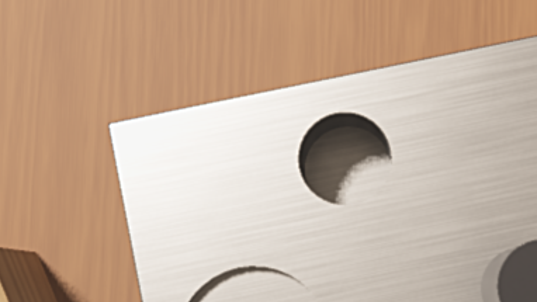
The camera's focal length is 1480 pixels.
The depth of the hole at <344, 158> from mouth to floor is 1.2 inches.
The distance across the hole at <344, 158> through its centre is 0.8 inches.
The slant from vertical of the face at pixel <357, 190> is 90 degrees.
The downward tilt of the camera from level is 83 degrees.
